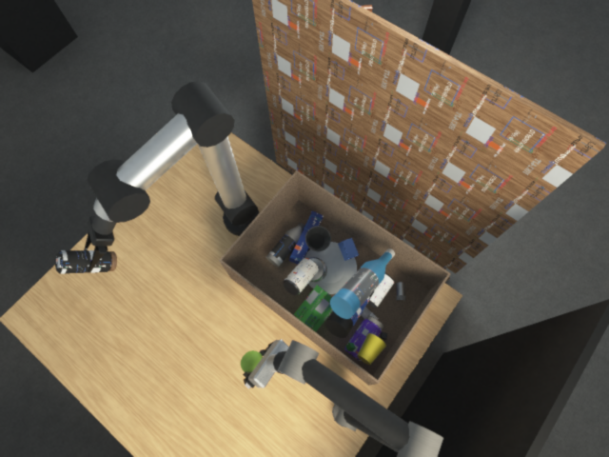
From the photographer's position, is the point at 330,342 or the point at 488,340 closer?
the point at 330,342

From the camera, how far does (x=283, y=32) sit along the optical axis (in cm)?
164.6

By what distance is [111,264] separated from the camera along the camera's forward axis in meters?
1.239

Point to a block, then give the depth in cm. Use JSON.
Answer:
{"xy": [348, 248], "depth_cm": 150.2}

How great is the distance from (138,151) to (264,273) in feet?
2.251

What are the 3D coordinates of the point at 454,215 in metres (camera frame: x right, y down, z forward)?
(0.645, -0.055, 1.851)

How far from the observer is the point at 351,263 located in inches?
61.11

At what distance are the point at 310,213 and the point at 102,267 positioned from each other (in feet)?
2.454

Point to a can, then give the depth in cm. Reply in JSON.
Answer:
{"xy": [301, 276], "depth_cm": 140.3}

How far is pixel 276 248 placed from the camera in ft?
5.033

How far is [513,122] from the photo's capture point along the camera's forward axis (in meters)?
1.255

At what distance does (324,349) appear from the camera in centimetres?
143.8

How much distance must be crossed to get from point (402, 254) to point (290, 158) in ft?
4.206

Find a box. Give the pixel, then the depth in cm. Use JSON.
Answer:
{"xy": [301, 244], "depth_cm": 151.7}

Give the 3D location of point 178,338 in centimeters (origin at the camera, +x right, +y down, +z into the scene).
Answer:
(-43.4, 37.8, 148.1)

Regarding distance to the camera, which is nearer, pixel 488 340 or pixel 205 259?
pixel 205 259

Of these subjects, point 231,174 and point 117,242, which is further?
point 117,242

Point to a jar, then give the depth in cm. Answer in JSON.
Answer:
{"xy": [84, 262], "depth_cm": 118.5}

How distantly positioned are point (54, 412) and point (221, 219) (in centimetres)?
149.7

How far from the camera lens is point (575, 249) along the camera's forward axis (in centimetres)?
249.2

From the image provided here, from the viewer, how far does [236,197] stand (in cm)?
137.9
